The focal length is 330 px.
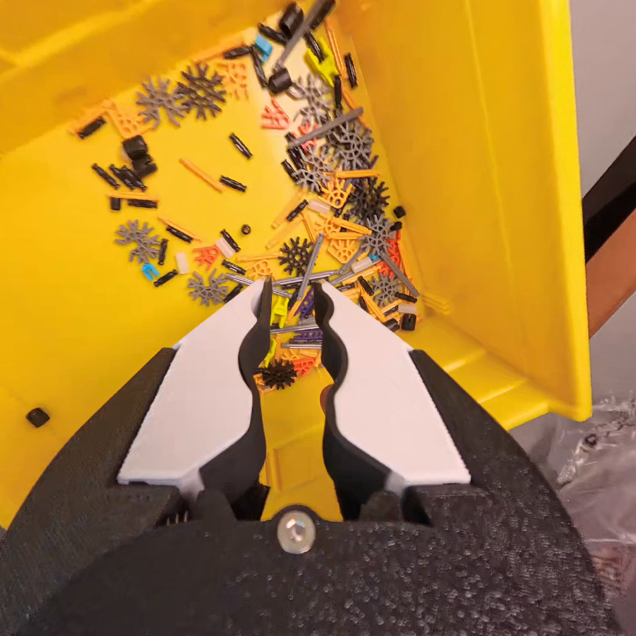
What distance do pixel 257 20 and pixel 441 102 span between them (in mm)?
93

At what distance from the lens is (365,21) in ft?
0.485

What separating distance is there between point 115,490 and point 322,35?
0.650ft

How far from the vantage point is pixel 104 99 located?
0.484ft

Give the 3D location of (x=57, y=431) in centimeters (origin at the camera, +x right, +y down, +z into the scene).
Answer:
(-17.1, 7.5, 20.5)

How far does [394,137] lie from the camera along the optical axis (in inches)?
6.70

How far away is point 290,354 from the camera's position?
21.7 centimetres

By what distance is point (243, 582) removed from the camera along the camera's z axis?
0.149 feet

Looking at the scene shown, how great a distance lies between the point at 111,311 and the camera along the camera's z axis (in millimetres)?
185

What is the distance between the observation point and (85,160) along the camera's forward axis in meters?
0.157

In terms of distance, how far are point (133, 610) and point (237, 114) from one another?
18.5cm

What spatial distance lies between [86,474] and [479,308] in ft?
0.568

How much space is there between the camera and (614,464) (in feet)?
0.543

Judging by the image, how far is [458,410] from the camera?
3.14 inches

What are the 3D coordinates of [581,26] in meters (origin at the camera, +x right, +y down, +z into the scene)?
(0.136, -0.152, 0.184)

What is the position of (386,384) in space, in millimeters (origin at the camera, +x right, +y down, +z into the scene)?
(17, 17, 86)

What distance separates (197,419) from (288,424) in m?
0.132

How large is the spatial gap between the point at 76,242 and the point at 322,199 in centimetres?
13.3
